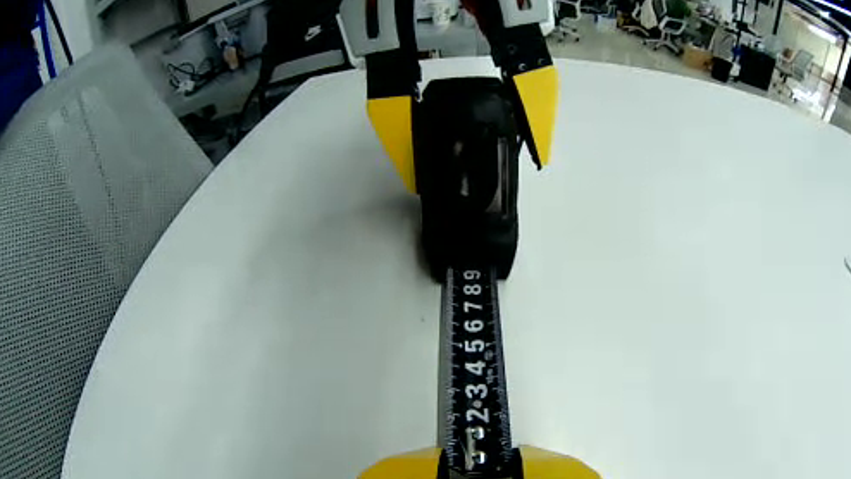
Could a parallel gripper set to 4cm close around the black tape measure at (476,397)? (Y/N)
Y
